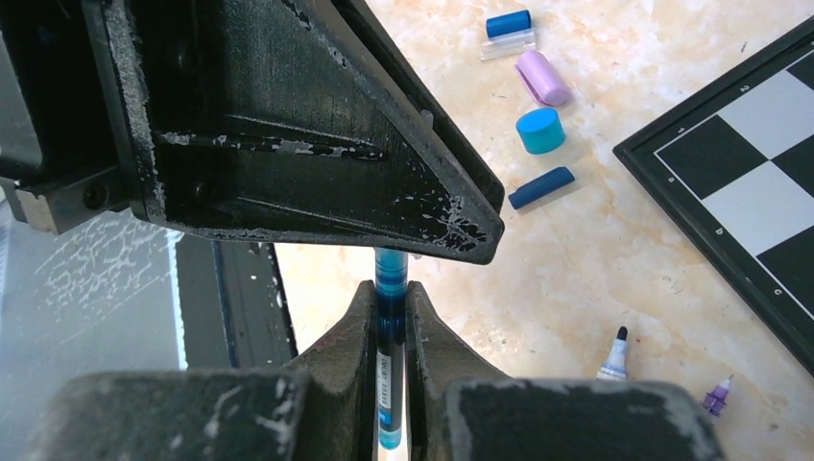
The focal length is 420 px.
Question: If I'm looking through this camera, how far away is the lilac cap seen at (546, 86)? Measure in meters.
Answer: 0.27 m

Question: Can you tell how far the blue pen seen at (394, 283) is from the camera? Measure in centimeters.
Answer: 12 cm

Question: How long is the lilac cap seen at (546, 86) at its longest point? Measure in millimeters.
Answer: 44 mm

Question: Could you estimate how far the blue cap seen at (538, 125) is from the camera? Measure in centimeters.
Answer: 26 cm

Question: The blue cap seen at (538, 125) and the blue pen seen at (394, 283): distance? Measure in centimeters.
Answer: 18 cm

